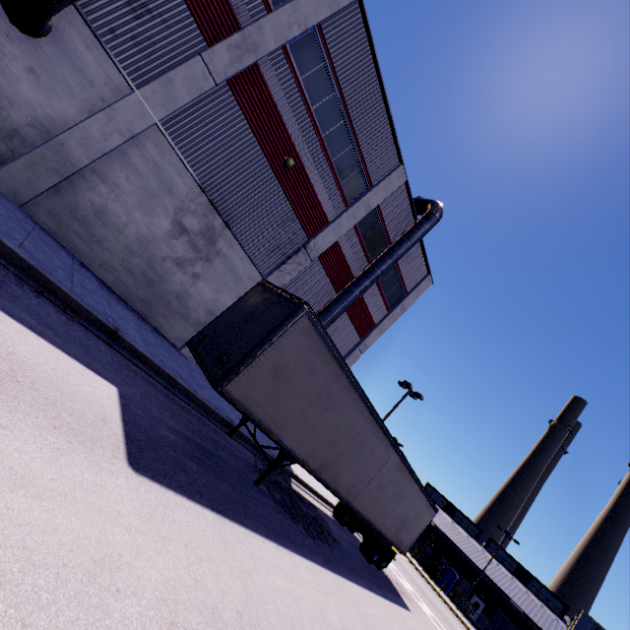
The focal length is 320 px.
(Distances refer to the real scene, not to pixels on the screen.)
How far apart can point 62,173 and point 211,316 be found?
6999 millimetres

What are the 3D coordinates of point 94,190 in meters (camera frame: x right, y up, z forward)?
(-7.22, 4.09, 10.34)

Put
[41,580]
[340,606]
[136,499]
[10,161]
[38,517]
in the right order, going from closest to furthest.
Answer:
1. [41,580]
2. [38,517]
3. [136,499]
4. [340,606]
5. [10,161]

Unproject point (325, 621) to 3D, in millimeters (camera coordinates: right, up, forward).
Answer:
(190, -5628, 5781)

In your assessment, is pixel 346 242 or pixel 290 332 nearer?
pixel 290 332

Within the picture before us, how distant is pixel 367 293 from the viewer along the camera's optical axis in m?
19.5

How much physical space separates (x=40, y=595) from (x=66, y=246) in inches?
438

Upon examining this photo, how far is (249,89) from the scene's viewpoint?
11.9 m

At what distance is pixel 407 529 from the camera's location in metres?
15.0

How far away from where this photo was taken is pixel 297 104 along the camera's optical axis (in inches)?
516

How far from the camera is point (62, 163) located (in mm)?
9523

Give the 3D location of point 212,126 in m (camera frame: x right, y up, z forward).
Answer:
(-3.79, 6.95, 11.62)

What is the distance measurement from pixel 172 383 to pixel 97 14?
10817 millimetres

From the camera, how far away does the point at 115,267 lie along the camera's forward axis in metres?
11.4

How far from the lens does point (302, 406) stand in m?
8.46

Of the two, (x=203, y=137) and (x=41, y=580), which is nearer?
(x=41, y=580)

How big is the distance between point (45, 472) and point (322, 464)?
7.84 metres

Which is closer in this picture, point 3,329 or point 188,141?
point 3,329

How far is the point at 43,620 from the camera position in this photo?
2.16m

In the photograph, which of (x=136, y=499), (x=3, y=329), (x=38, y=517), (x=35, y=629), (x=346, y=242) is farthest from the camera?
(x=346, y=242)

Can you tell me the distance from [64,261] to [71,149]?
141 inches

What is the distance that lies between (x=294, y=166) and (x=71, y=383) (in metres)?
12.3

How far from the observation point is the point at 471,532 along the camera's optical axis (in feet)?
171
